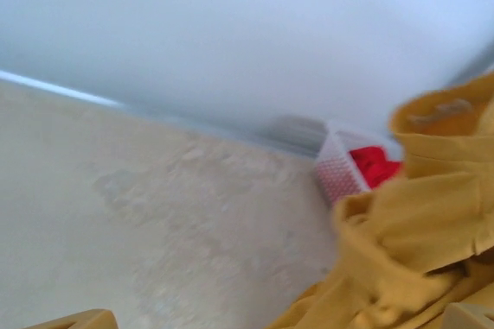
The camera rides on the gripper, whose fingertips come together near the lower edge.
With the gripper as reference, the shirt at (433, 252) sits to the right.
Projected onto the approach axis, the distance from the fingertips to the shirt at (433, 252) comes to 10.5 cm.
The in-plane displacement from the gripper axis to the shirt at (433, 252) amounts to 9.8 cm right and 5.1 cm down.
